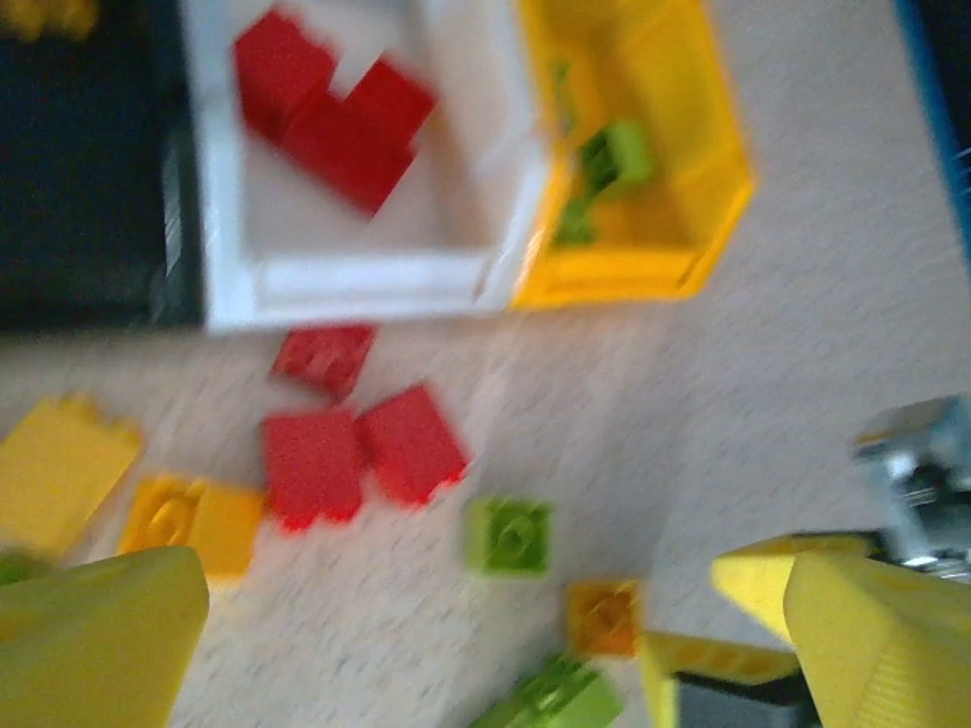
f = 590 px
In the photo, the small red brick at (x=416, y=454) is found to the left of the gripper.
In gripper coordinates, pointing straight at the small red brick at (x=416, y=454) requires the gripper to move down.
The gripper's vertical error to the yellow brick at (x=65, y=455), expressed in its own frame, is 3.2cm down.
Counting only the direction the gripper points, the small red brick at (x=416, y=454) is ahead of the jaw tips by 11.8cm.
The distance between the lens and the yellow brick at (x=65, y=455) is 17.6cm.
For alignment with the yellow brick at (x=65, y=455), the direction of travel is left.
